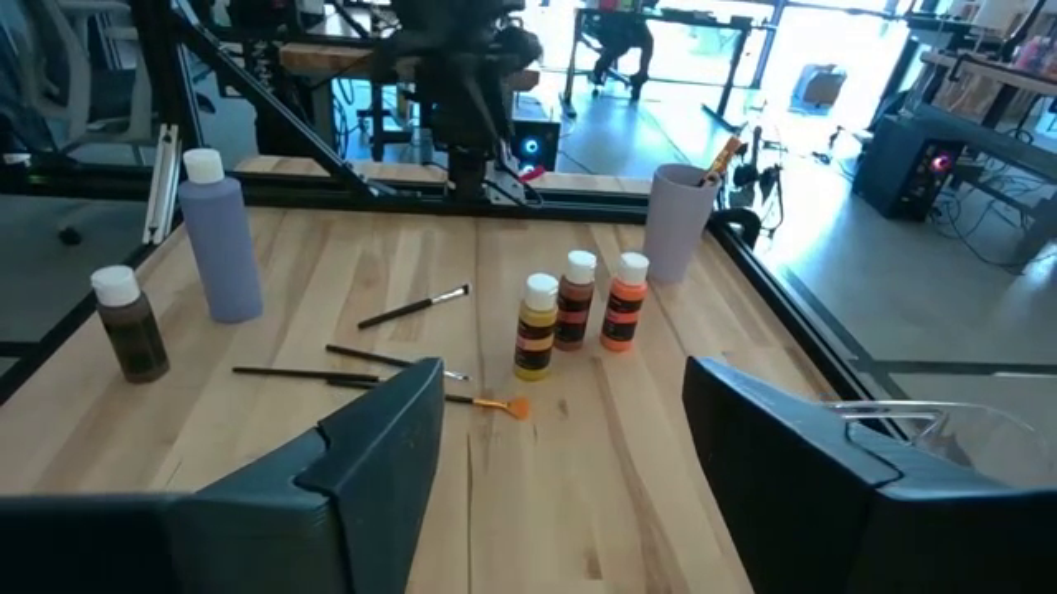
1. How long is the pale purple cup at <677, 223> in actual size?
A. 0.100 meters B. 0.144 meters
B
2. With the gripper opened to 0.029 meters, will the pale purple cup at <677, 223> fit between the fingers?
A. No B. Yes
A
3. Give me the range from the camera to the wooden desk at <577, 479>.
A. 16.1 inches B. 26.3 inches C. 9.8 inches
A
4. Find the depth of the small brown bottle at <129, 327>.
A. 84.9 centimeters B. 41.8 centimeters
B
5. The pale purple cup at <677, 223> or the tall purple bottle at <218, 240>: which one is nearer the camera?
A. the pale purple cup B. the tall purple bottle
B
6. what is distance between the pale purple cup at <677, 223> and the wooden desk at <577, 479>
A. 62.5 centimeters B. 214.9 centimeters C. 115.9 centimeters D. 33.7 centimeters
D
